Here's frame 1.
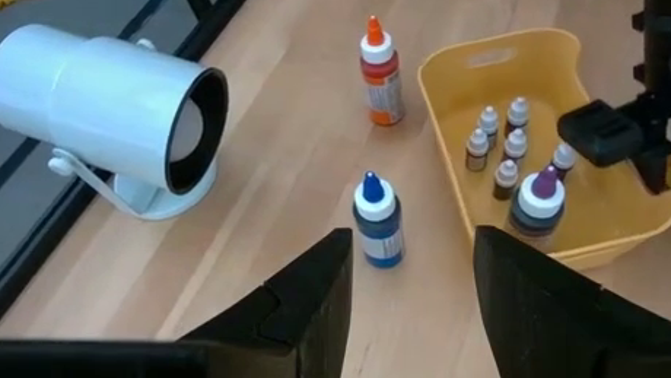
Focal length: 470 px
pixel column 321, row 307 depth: 3 inches.
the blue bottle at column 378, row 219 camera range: 13 inches.
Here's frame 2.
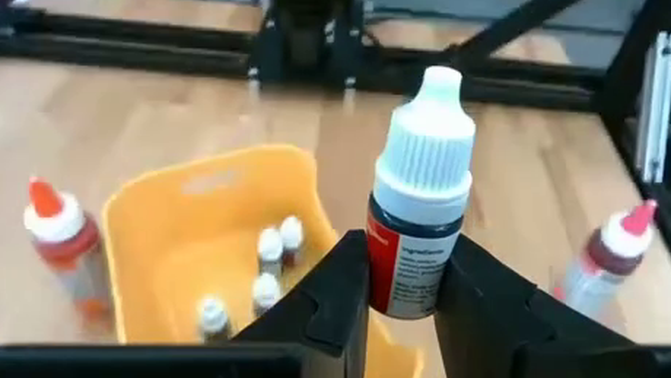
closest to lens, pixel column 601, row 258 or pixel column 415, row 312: Pixel column 415, row 312.
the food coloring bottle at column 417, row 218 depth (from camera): 3 inches.
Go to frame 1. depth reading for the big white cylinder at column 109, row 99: 14 inches.
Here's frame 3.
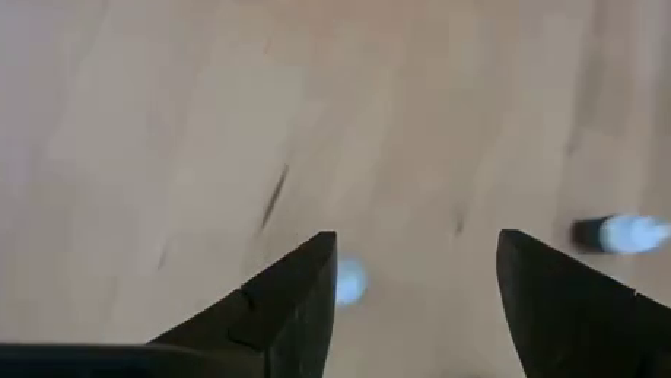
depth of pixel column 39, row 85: 8 inches.
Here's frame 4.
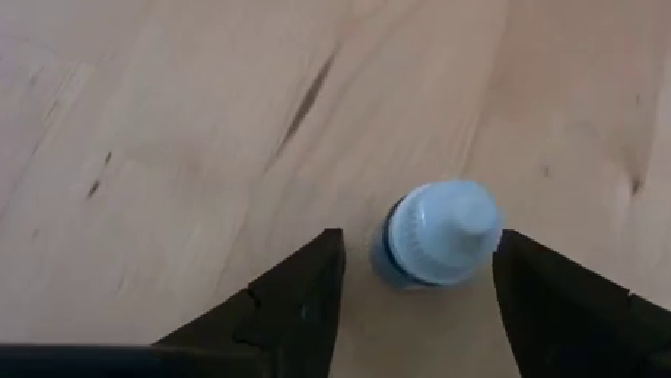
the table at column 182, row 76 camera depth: 4 inches.
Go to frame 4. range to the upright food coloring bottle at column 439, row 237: 3 inches.
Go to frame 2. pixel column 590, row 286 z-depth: 13 inches.
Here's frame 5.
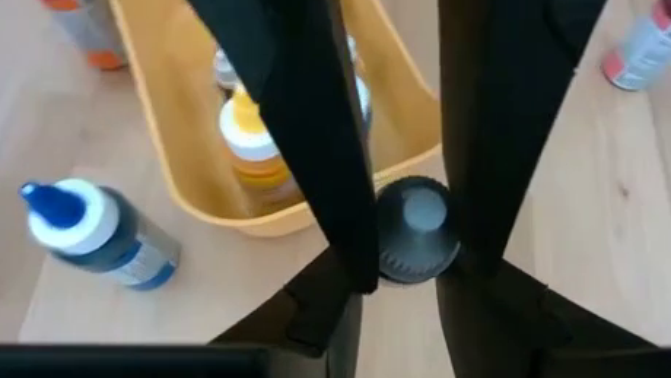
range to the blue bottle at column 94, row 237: 7 inches.
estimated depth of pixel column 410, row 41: 13 inches.
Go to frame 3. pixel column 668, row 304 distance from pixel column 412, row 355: 6 inches.
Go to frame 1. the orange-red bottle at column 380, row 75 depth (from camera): 16 inches.
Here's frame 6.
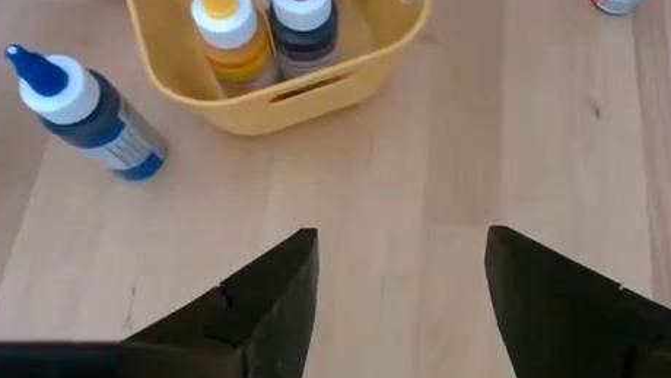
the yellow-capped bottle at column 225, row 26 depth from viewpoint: 8 inches.
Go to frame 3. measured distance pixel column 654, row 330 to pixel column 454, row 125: 7 inches.
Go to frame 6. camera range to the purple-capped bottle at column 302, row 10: 8 inches.
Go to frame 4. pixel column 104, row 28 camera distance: 4 inches.
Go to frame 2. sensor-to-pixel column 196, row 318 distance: 13 inches.
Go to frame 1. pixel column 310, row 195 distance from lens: 18 inches.
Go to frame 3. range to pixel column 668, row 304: 9 inches.
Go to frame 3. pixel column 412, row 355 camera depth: 8 inches.
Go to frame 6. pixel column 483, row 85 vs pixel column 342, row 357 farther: Pixel column 483, row 85.
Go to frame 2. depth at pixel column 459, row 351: 3 inches.
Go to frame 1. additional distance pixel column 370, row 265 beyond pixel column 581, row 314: 13 inches.
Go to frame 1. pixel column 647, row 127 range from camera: 12 inches.
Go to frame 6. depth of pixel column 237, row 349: 2 inches.
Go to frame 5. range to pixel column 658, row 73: 12 inches.
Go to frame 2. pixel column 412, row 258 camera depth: 3 inches.
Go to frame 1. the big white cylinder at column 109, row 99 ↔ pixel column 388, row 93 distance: 9 inches.
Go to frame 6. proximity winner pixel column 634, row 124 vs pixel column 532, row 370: Pixel column 532, row 370.
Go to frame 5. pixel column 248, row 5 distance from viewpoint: 2 inches.
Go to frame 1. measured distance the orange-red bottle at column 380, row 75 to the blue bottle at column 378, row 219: 6 inches.
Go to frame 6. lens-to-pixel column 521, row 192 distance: 11 inches.
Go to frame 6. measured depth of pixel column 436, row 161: 12 inches.
